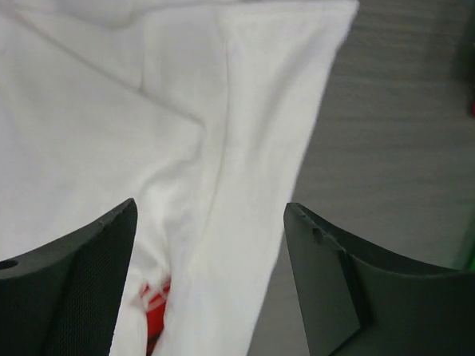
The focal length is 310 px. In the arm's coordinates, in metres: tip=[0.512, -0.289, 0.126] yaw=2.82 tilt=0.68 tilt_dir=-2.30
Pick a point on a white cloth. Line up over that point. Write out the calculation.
White cloth: pixel (165, 90)
Spot straight below the gripper: (175, 159)
Gap right in the image ≈ -0.006 m
Gap up in the image ≈ 0.051 m
Image right, in the arm's axes = (cos(yaw), sin(yaw)) = (cos(2.82), sin(2.82)) = (-0.949, 0.316)
Image up, in the arm's axes = (-sin(yaw), cos(yaw)) = (-0.316, -0.949)
Move = gap right · image right + gap up · image up = -0.006 · (-0.949, 0.316) + 0.051 · (-0.316, -0.949) = (-0.010, -0.050) m
Target = tip + move = (0.512, -0.289) + (-0.010, -0.050) = (0.502, -0.339) m
Distance to move = √((-0.010)² + (-0.050)²) = 0.051 m
Lined up to begin with (within 0.02 m)? 0.051 ≥ 0.02, so no
